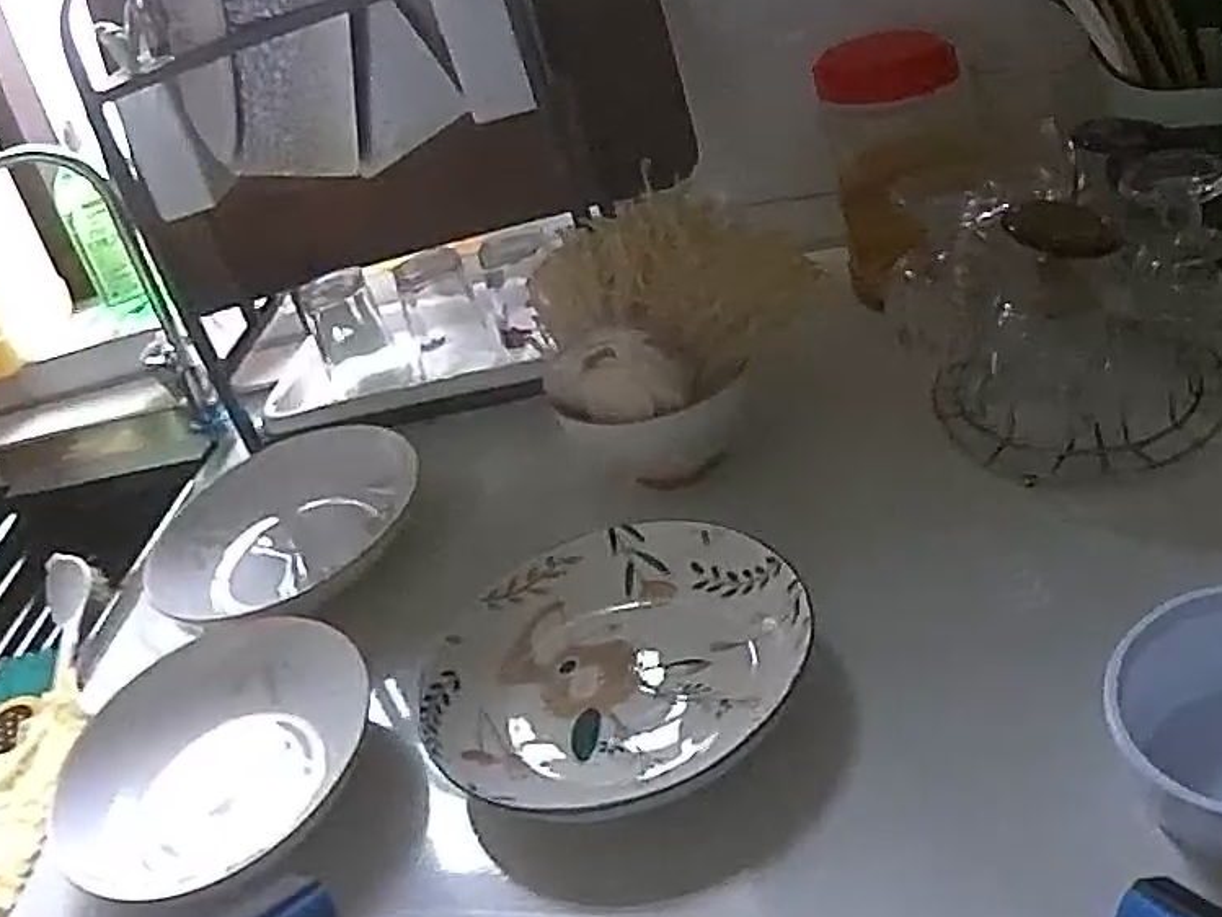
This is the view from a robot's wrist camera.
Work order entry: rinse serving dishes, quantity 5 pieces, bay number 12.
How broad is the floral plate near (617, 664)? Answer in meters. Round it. Roughly 0.19 m
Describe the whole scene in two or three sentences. Several dishes sit on a pale kitchen counter beside a sink, including two plain white ones and one decorated with leaves and an orange-brown figure. Behind them are a bowl holding something pale and a bundle of thin yellowish strands, some clear glasses on a tray, and a jar with a red lid. Clear glassware stands near a round wire rack on the right.
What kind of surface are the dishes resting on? A white countertop
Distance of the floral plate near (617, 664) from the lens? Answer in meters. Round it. Roughly 0.56 m
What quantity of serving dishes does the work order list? 5 pieces
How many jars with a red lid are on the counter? One
